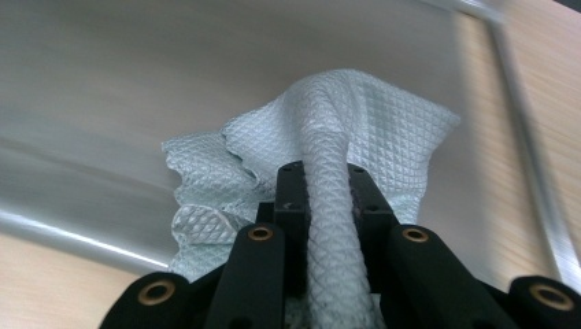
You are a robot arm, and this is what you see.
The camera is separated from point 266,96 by 6 inches.
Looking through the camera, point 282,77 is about 6 inches away.
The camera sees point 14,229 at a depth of 4 inches.
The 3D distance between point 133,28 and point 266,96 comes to 3 inches.
